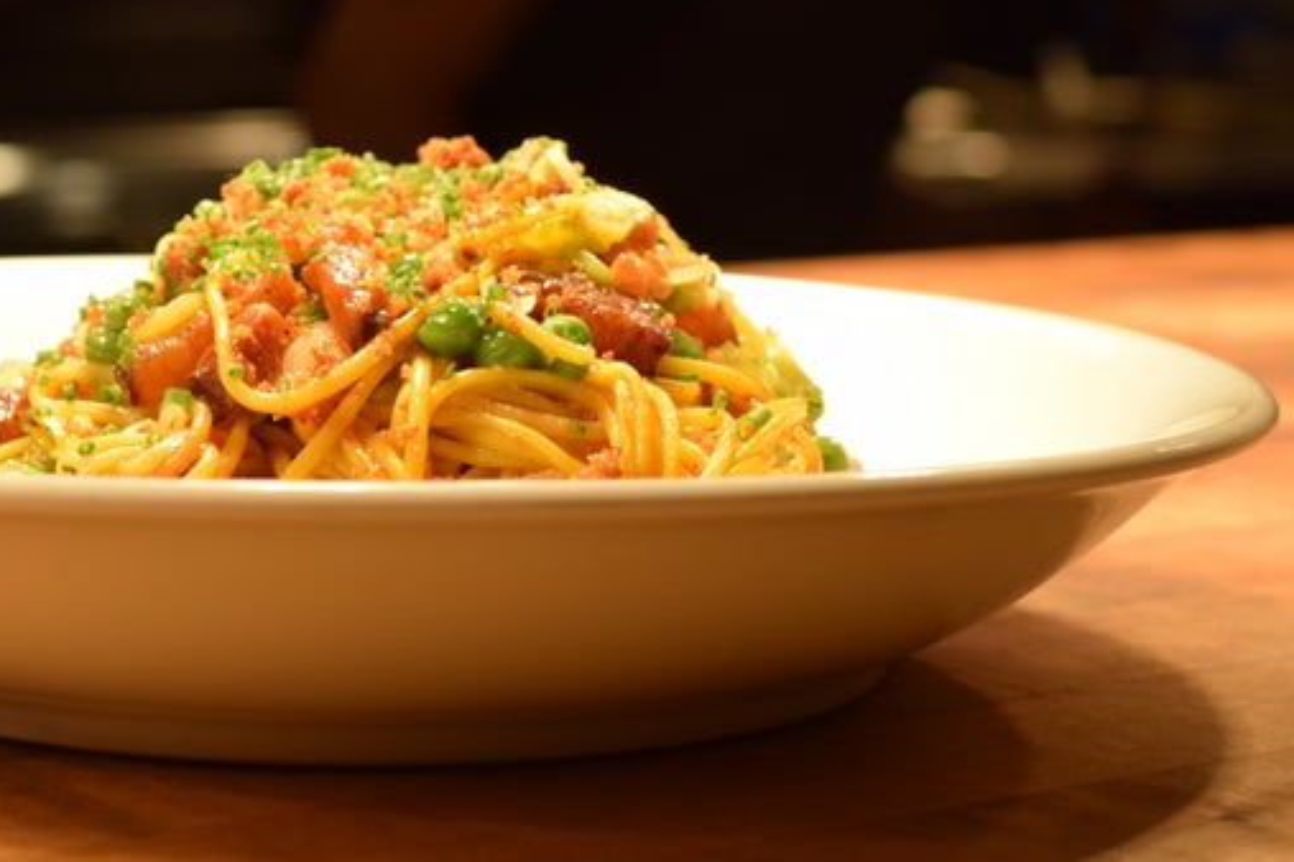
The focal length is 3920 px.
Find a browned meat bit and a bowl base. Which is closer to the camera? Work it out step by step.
Browned meat bit: at (613, 320), depth ≈ 57.6 cm
Bowl base: at (345, 725), depth ≈ 47.5 cm
Compare the depths: 47.5 < 57.6
Closer to the camera: bowl base
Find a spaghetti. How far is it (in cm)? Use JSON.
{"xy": [394, 345], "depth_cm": 56.1}
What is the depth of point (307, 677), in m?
0.460
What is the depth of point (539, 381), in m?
0.567
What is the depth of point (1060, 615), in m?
0.556
